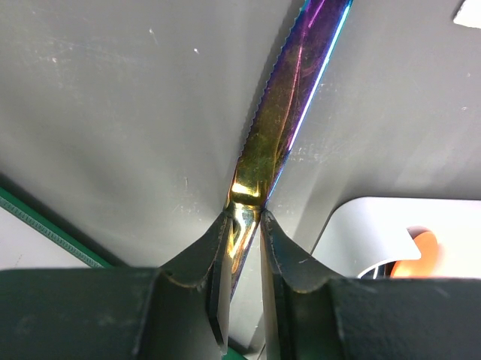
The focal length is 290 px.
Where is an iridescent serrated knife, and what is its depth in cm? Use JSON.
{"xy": [303, 60], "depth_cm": 9.7}
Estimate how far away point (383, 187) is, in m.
0.147
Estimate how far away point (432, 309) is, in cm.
3.1
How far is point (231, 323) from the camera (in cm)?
23.7
